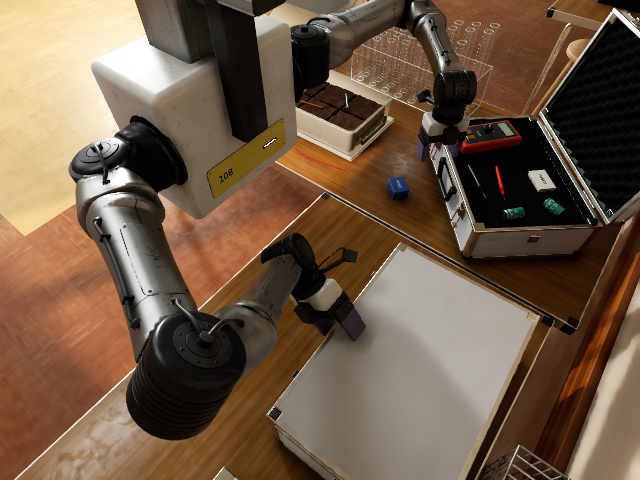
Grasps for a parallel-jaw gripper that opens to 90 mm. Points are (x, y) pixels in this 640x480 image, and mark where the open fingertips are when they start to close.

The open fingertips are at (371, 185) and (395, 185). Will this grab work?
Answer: No

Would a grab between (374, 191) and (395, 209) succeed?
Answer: No

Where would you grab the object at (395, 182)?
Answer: [[385, 192], [410, 191]]

